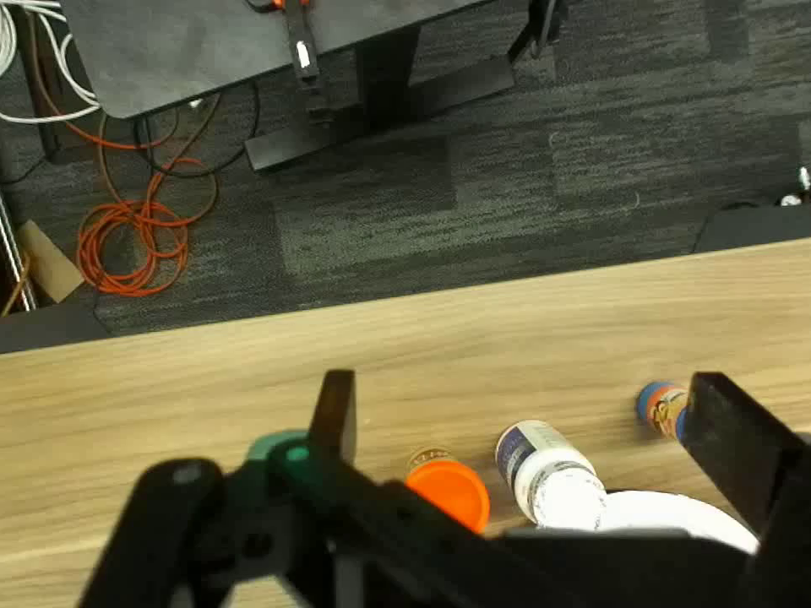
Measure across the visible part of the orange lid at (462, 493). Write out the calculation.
Actual size: about 4.5 cm
Endpoints: (421, 465), (489, 512)
Size in pixels = sqrt((489 - 421)^2 + (512 - 465)^2) = 83 px
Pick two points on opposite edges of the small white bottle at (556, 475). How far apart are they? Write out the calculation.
Actual size: about 4.4 cm
Endpoints: (516, 498), (586, 459)
Size in pixels = sqrt((586 - 516)^2 + (498 - 459)^2) = 80 px
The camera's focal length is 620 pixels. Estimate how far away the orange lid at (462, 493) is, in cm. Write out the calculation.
Depth = focal length * actual size / size in pixels = 620 * 4.5 / 83 = 33.6 cm
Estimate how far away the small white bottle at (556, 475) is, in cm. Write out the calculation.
Depth = focal length * actual size / size in pixels = 620 * 4.4 / 80 = 34.1 cm
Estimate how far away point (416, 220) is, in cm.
144.9
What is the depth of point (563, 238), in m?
1.46
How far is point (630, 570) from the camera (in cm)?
8.9
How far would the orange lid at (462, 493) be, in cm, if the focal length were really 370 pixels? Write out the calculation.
Depth = focal length * actual size / size in pixels = 370 * 4.5 / 83 = 20.1 cm
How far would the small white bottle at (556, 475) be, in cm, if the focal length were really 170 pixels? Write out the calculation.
Depth = focal length * actual size / size in pixels = 170 * 4.4 / 80 = 9.4 cm
